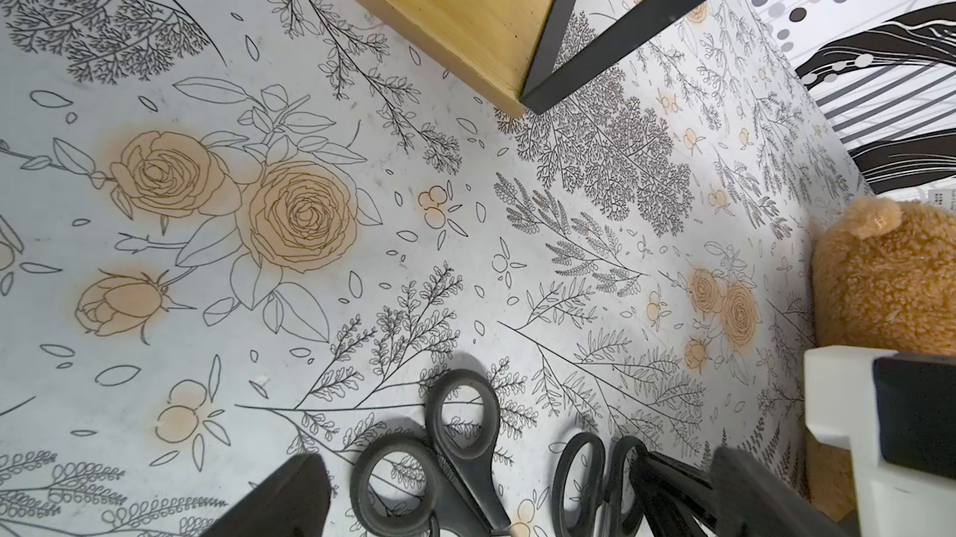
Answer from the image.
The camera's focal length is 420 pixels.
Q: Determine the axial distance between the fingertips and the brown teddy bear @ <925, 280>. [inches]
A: Around 6.6 in.
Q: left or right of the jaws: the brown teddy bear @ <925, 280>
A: Right.
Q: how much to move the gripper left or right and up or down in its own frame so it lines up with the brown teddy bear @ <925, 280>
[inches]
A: 10.6 in right; 2.4 in down.
